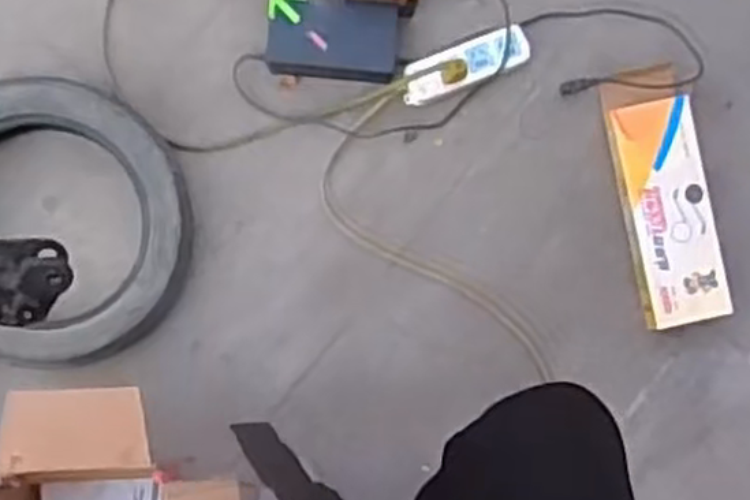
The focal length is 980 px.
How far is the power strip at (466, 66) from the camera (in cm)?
133.5
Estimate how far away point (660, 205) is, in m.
1.347
